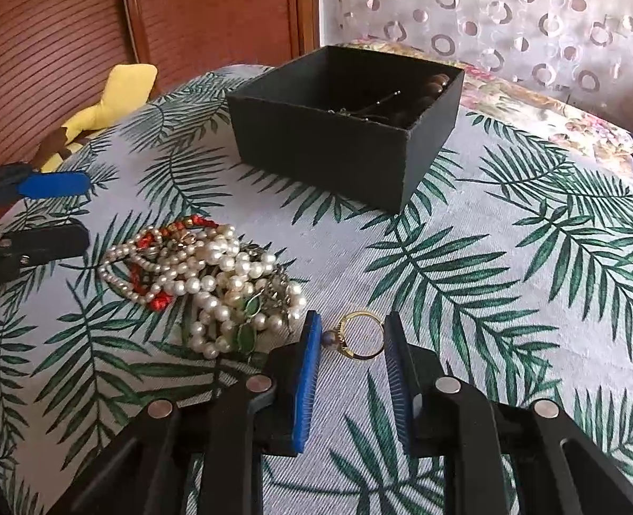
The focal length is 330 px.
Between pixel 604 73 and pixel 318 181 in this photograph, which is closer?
pixel 318 181

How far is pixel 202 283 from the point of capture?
15.5 centimetres

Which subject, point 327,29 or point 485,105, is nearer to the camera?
point 485,105

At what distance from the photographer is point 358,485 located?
0.10m

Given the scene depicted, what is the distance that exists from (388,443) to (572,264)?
14.6cm

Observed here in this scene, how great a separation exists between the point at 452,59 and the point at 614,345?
2.10 metres

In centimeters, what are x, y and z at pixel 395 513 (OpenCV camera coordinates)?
(2.6, 9.6, 9.2)

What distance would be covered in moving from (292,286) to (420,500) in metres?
0.11

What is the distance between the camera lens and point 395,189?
0.17 meters

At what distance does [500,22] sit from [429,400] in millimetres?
2080

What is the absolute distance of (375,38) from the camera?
181.5cm

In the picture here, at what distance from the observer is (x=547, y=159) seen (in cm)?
21.4

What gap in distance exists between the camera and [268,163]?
0.716ft

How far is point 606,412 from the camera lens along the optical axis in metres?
0.09

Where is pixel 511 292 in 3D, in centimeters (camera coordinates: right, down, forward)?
(9.9, 1.9, 14.5)

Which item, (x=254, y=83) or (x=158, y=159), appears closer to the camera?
(x=254, y=83)

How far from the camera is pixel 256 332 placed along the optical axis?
0.14m

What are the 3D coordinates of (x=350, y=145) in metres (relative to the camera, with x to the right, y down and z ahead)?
(0.018, -0.059, 0.166)

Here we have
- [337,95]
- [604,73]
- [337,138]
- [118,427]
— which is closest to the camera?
[118,427]

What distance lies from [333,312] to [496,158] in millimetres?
178

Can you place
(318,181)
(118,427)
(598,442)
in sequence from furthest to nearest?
(318,181) > (118,427) > (598,442)

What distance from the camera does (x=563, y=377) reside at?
11.2 centimetres

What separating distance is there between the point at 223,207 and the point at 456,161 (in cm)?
16.8
